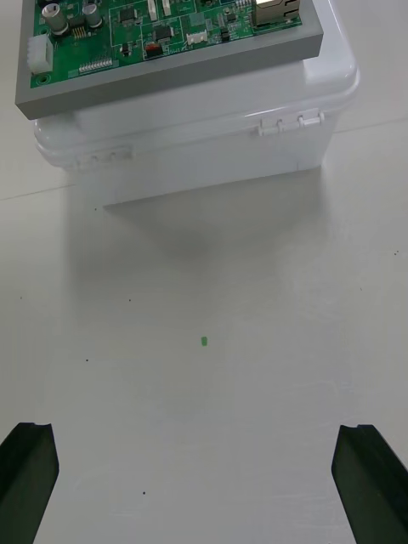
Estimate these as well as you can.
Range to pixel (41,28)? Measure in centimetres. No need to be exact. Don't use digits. twenty-three centimetres
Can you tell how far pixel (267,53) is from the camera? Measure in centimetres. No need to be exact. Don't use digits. twenty centimetres
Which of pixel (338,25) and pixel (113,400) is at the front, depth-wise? pixel (338,25)
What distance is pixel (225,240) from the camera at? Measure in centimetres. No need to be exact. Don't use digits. thirty-three centimetres
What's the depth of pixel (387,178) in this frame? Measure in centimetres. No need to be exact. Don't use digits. thirty-three centimetres
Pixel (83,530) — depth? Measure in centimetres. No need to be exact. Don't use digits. twenty-seven centimetres
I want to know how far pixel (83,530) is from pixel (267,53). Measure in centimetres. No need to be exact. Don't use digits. thirty-seven centimetres
